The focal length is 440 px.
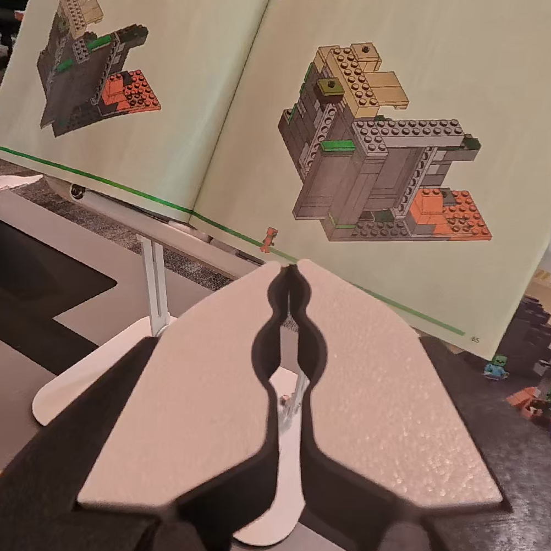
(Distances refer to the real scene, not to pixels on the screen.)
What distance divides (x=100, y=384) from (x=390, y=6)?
0.757 ft

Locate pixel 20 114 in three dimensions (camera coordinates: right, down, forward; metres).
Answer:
(-0.176, -0.110, 0.318)

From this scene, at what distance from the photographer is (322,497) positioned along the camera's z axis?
7.1 centimetres

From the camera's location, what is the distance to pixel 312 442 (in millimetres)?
71

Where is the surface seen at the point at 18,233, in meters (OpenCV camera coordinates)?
(-0.316, -0.049, 0.561)

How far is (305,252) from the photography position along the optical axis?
0.772 ft

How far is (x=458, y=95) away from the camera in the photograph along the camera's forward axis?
0.221 m

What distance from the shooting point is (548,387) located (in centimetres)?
29.8

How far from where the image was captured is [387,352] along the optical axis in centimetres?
9.0

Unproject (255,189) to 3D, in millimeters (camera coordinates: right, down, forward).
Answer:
(-10, -46, 244)

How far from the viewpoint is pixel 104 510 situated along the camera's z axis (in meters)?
0.063

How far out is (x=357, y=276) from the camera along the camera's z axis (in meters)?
0.231

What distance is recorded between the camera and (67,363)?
394mm
